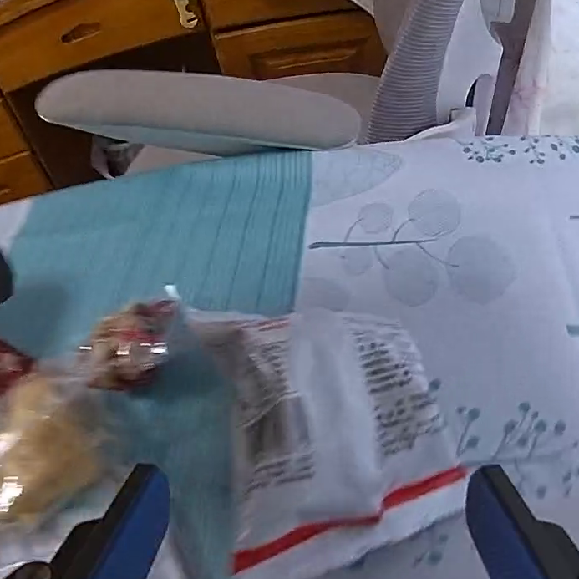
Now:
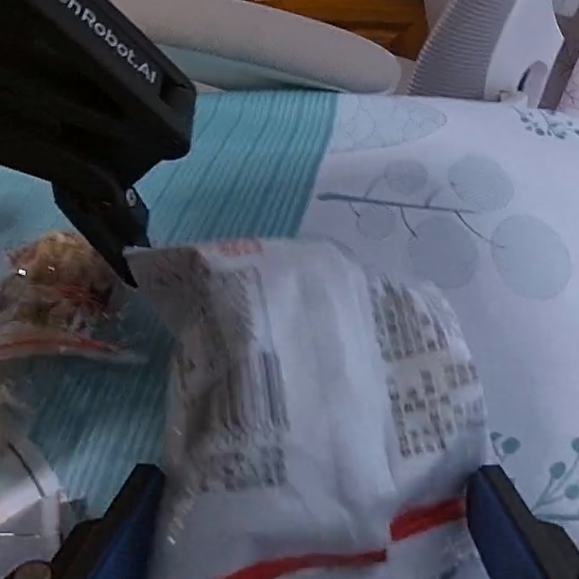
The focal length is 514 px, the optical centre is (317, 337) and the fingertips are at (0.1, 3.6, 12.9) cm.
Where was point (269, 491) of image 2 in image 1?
[303, 483]
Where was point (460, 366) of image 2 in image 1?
[421, 393]
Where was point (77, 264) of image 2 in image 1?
[146, 335]
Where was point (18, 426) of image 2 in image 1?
[112, 458]
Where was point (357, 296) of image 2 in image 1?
[351, 353]
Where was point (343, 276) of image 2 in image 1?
[341, 340]
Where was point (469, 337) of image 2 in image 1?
[431, 355]
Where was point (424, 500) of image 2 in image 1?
[404, 482]
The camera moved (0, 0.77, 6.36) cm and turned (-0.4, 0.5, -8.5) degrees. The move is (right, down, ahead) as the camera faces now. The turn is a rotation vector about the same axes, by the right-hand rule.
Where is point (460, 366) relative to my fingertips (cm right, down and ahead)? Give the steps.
Same point in image 1: (421, 393)
Lens distortion: small
Without the rotation = (421, 393) rotated by (0.4, -0.5, 8.5) degrees = (407, 404)
Parallax in x = 407 − 460 = -53 px
Pixels from centre = 407 − 317 = 90 px
Depth = (focal length × move right − pixels from centre × move ahead) ÷ parallax = (514 × 0 − 90 × 6.36) ÷ (-53) = (0 − 572.4) ÷ (-53) = -572.4 ÷ (-53) = 10.8 cm
Right of the camera = (x − centre x) × depth ÷ focal length = (460 − 317) × 10.8 ÷ 514 = 3.0 cm
Down from the camera = (y − centre y) × depth ÷ focal length = (366 − 337) × 10.8 ÷ 514 = 0.6 cm
From the fingertips = (right, down, depth) − fingertips = (3.0, 0.6, 10.8) − (0.1, 3.6, 12.9) = (2.9, -3.0, -2.1) cm
Would closing now pinch that exact spot? no
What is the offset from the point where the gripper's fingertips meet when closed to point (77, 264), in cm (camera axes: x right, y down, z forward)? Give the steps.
Same point in image 1: (146, 335)
Lens distortion: too large to triangulate
Estimated depth ≈ 15.7 cm
Right of the camera ≈ -8.0 cm
Down from the camera ≈ -2.4 cm
From the fingertips = (right, down, depth) − fingertips = (-8.0, -2.4, 15.7) − (0.1, 3.6, 12.9) = (-8.1, -6.0, 2.8) cm
Would closing now pinch that exact spot? no
